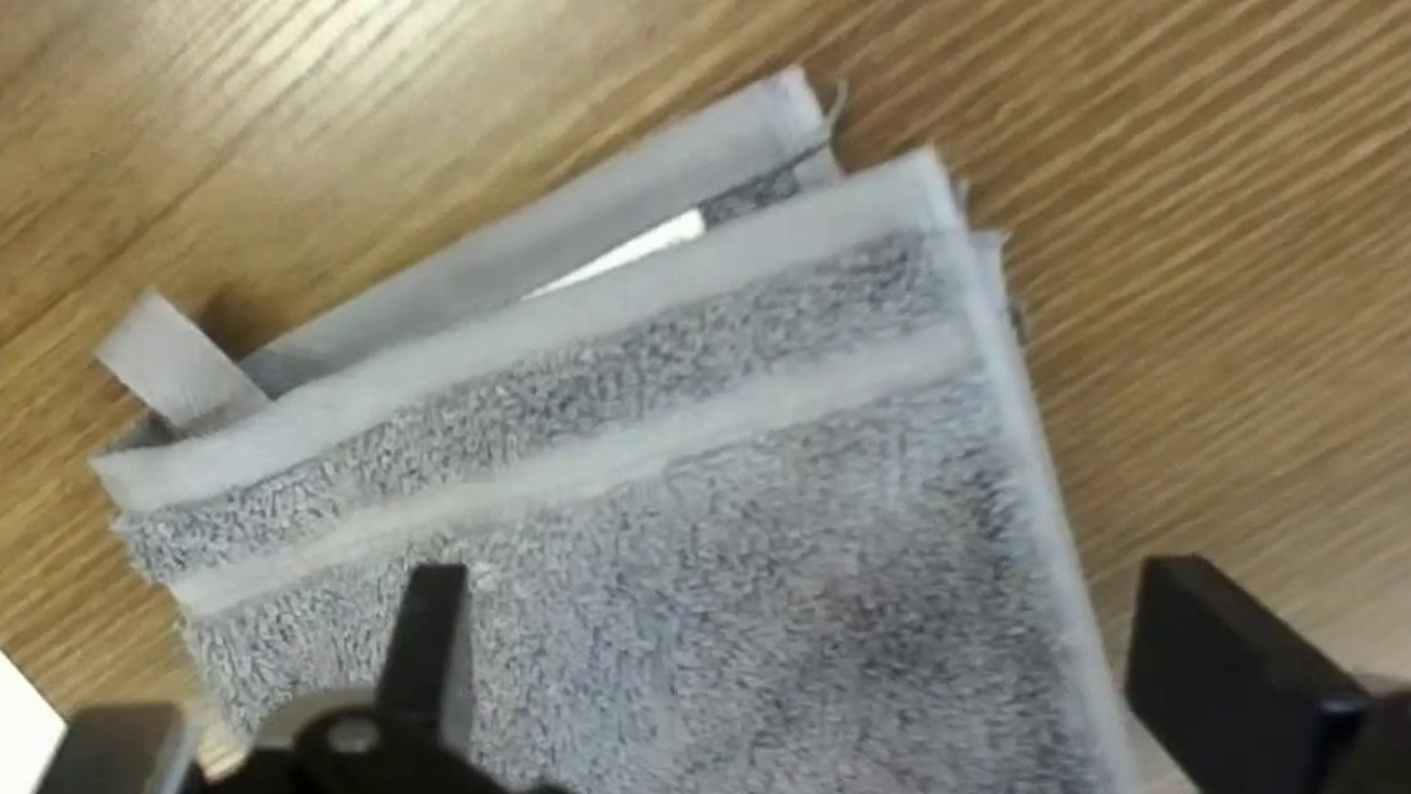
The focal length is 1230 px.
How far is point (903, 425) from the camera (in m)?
0.25
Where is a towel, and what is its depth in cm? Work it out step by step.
Position in the image: (702, 672)
Edge pixels: (210, 694), (1048, 459)
Size in pixels = √((1048 - 210)² + (694 - 459)²) = 870 px
Real size ≈ 19.6 cm
Depth = focal length × real size / size in pixels = 1230 × 19.6 / 870 = 27.7 cm
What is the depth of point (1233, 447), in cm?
25.8
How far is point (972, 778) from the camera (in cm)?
27.7
